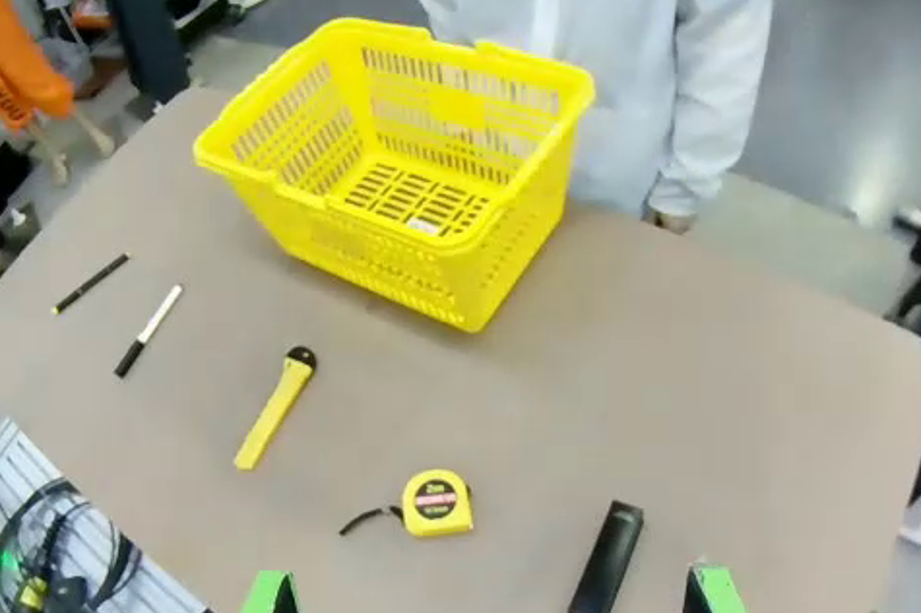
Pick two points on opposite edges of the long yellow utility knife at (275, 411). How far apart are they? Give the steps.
True span ≈ 14.3 cm
Endpoints: (247, 469), (308, 347)
Apparent span = √((308 − 247)² + (469 − 347)²) = 136 px
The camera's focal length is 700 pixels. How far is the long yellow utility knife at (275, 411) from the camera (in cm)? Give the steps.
Distance = focal length × true span / apparent span = 700 × 14.3 / 136 = 73.6 cm
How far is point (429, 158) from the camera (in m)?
0.841
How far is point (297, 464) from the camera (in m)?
0.677
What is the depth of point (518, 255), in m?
0.701
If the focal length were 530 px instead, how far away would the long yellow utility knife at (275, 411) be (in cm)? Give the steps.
Distance = focal length × true span / apparent span = 530 × 14.3 / 136 = 55.7 cm
